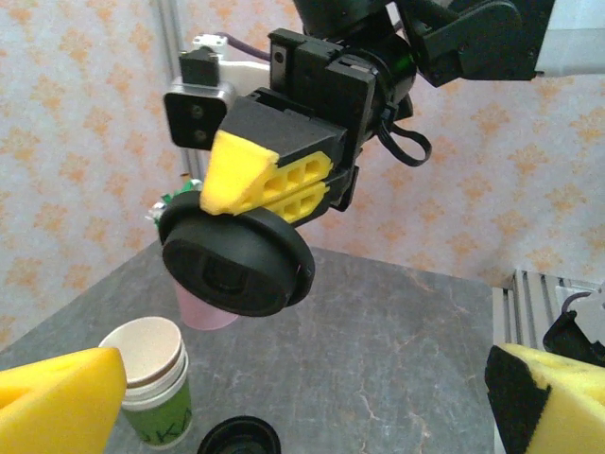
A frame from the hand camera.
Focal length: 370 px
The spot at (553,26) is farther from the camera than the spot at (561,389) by 6.0 in.
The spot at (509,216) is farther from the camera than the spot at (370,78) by 19.6 in.
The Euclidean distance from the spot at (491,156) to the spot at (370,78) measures 21.8 in.
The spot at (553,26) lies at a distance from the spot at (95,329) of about 27.1 in.
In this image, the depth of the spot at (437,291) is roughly 26.4 in.
